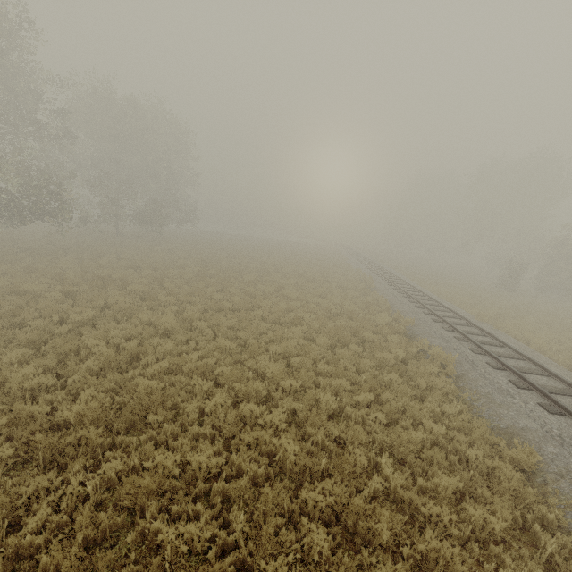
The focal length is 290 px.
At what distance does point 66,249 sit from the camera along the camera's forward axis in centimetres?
2172

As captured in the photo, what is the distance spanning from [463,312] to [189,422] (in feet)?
60.0

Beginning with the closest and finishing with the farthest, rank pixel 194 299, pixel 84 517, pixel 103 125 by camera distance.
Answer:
pixel 84 517 < pixel 194 299 < pixel 103 125

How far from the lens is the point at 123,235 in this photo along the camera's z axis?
110ft

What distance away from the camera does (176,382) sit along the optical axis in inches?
313

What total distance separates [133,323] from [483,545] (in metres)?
11.5

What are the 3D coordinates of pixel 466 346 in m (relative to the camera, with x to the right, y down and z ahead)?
(7.64, 2.56, 12.14)

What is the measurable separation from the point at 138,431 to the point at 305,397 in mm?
3995

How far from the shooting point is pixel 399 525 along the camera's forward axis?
14.5 ft

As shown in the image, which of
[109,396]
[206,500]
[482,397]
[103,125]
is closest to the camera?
[206,500]

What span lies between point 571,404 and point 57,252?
2789 cm

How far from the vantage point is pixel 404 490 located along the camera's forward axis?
5605 millimetres

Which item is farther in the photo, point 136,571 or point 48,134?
point 48,134

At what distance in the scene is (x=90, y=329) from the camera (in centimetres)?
991

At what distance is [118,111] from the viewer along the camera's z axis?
27.9m

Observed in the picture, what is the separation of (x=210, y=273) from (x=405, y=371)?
1522cm

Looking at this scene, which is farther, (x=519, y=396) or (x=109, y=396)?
(x=519, y=396)

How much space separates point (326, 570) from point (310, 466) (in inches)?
58.4

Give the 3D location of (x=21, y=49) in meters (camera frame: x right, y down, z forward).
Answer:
(-16.27, -14.52, 17.56)

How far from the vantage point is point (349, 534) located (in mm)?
4777

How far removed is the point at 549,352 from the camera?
13500mm
